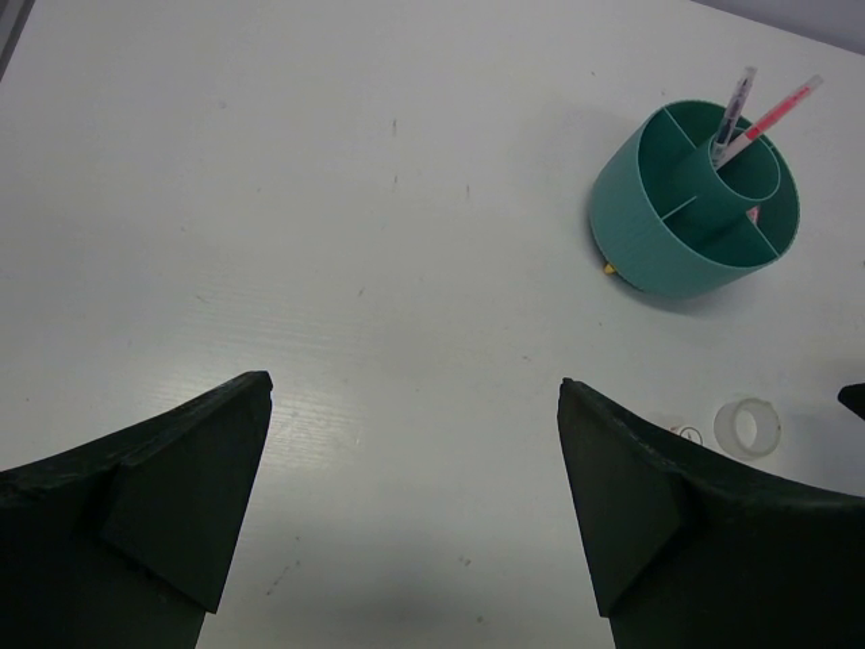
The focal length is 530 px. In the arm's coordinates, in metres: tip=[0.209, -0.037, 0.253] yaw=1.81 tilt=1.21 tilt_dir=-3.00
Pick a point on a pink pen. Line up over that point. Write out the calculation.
Pink pen: at (794, 100)
Where the gripper would land: (338, 457)
Gap right in the image ≈ 0.287 m
Gap up in the image ≈ 0.238 m
Image right, in the arm's axes = (cos(yaw), sin(yaw)) = (cos(1.81), sin(1.81)) = (-0.237, 0.972)
Image up, in the arm's axes = (-sin(yaw), cos(yaw)) = (-0.972, -0.237)
Move = gap right × image right + gap up × image up = 0.287 × (-0.237, 0.972) + 0.238 × (-0.972, -0.237) = (-0.299, 0.223) m
Goal = tip + move = (0.209, -0.037) + (-0.299, 0.223) = (-0.090, 0.186) m
Length of the move = √((-0.299)² + 0.223²) = 0.373 m
Lined up already (within 0.02 m)? 0.373 ≥ 0.02, so no
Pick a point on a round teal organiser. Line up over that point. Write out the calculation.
Round teal organiser: at (658, 181)
Where the gripper would land: (338, 457)
Gap right in the image ≈ 0.244 m
Gap up in the image ≈ 0.224 m
Image right, in the arm's axes = (cos(yaw), sin(yaw)) = (cos(1.81), sin(1.81)) = (-0.237, 0.972)
Image up, in the arm's axes = (-sin(yaw), cos(yaw)) = (-0.972, -0.237)
Move = gap right × image right + gap up × image up = 0.244 × (-0.237, 0.972) + 0.224 × (-0.972, -0.237) = (-0.276, 0.184) m
Goal = tip + move = (0.209, -0.037) + (-0.276, 0.184) = (-0.067, 0.147) m
Length of the move = √((-0.276)² + 0.184²) = 0.332 m
Lined up already (within 0.02 m)? 0.332 ≥ 0.02, so no
